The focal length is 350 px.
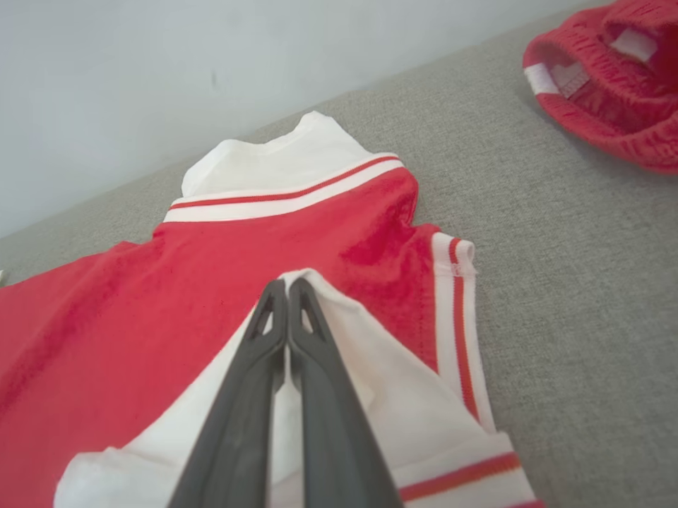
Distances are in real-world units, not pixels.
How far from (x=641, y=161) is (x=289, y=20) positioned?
0.364 m

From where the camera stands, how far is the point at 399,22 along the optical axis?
1.333 ft

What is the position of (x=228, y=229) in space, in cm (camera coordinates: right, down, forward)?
(-6.6, -1.5, 20.5)

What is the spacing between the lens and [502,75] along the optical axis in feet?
0.791

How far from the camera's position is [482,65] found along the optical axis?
258 millimetres

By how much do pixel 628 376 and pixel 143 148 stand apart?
536 millimetres

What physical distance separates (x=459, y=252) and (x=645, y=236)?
0.071 meters

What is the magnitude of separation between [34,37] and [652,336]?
1.845 feet

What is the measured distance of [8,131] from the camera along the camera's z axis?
41.4cm

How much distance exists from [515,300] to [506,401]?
0.135 ft

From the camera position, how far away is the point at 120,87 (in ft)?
1.324

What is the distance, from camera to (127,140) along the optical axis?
453mm

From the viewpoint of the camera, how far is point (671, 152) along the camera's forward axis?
0.463 ft

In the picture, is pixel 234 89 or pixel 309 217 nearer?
pixel 309 217

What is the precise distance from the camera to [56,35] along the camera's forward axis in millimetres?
354

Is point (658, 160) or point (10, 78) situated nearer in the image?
point (658, 160)

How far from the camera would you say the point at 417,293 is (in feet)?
0.502

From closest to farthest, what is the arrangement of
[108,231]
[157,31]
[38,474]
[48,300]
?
[38,474] < [48,300] < [108,231] < [157,31]

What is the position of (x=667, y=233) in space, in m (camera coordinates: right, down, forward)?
(0.128, -0.008, 0.146)

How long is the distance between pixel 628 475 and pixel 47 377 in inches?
10.62

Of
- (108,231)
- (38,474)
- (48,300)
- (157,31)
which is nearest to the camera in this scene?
(38,474)

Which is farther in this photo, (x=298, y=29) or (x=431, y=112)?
(x=298, y=29)

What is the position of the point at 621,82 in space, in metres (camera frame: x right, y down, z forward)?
(0.125, -0.076, 0.168)
